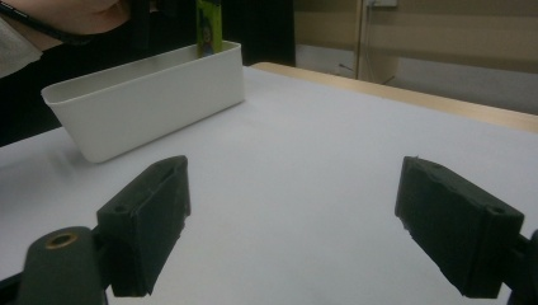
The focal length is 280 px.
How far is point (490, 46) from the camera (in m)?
1.311
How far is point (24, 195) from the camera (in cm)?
33.2
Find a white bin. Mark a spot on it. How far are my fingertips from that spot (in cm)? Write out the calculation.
Where the fingertips would meet: pixel (290, 168), depth ≈ 11.2 cm
White bin: pixel (123, 104), depth ≈ 35.5 cm
Ahead = object depth − fingertip depth = 35.5 − 11.2 = 24.3 cm
Right of the fingertips ≈ -19.6 cm
Down from the fingertips ≈ -6.8 cm
Total distance = √(ahead² + right² + down²) = √(24.3² + (-19.6)² + (-6.8)²) = 32.0 cm
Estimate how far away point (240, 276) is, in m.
0.216
